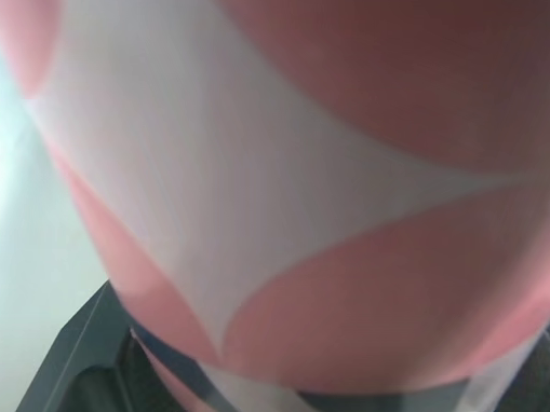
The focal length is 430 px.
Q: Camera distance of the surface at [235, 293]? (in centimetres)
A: 5 cm.
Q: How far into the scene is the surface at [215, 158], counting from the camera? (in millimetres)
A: 46 mm.
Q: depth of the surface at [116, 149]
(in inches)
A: 2 in.
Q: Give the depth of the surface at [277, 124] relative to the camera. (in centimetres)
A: 4 cm.
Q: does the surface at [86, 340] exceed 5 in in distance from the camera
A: No.
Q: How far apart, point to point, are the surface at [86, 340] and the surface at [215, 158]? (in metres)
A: 0.04 m.
